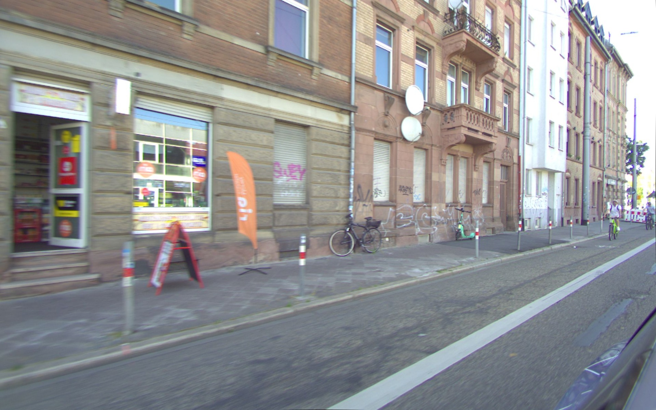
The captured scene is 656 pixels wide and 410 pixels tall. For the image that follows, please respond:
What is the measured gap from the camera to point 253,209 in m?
6.94

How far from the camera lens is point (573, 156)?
2376 cm

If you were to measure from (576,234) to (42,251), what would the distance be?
19.8 m

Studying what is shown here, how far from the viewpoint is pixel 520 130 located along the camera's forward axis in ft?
58.4

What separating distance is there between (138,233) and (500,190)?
50.8ft

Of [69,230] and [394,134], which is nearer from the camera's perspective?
[69,230]

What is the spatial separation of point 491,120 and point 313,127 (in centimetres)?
876

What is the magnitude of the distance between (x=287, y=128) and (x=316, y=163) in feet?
3.74

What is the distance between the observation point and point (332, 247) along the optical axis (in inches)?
352

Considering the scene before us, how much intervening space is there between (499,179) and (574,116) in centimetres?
1310

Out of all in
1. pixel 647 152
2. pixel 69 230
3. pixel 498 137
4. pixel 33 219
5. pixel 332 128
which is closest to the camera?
pixel 69 230

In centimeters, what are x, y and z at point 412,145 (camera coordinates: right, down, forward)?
(307, -184, 1170)

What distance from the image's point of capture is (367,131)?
10.1m

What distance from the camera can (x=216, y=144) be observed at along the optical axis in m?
7.14

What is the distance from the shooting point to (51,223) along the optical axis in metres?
6.31

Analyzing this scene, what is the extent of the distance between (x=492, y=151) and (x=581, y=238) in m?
5.17

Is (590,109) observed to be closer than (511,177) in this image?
No

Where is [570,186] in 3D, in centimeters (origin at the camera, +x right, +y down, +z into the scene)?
(1759, -102, 2413)

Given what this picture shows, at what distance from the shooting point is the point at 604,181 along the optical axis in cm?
3056

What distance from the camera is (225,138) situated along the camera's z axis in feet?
23.7

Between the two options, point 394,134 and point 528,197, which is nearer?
point 394,134

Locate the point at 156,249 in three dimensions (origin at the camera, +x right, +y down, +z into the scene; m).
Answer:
(-2.98, 0.84, 6.05)

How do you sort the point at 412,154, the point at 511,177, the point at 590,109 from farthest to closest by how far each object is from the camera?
the point at 590,109
the point at 511,177
the point at 412,154
